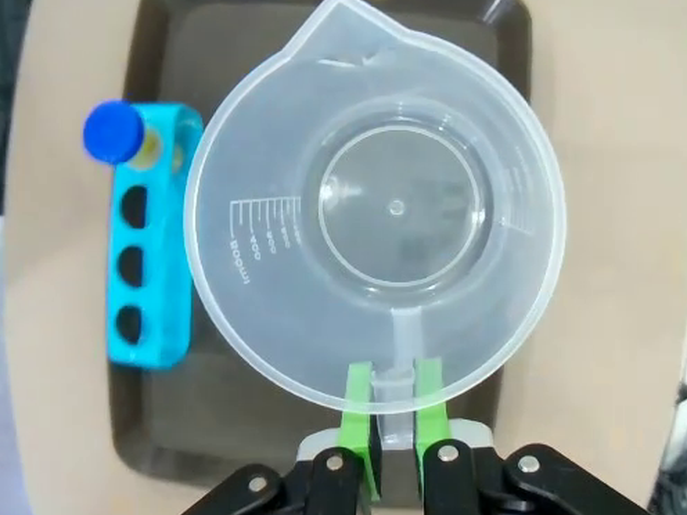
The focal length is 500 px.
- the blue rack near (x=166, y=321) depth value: 0.32 m
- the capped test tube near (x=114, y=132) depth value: 0.24 m
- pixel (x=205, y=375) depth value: 0.37 m
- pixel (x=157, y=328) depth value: 0.31 m
